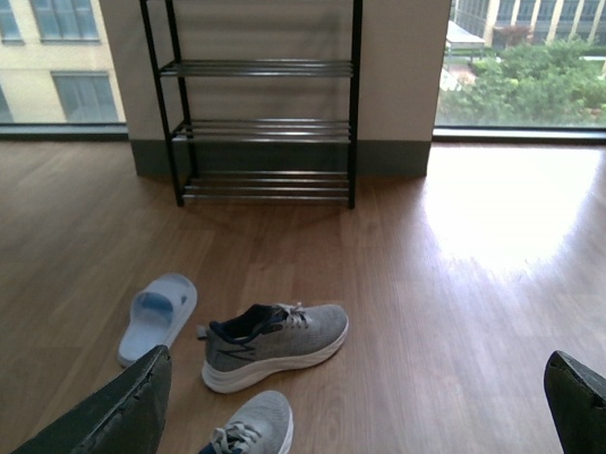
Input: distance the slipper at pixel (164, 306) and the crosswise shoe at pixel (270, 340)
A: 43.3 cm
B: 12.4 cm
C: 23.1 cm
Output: C
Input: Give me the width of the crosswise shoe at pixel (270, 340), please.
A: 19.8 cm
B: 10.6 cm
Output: B
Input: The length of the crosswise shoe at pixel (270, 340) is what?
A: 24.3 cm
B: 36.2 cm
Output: A
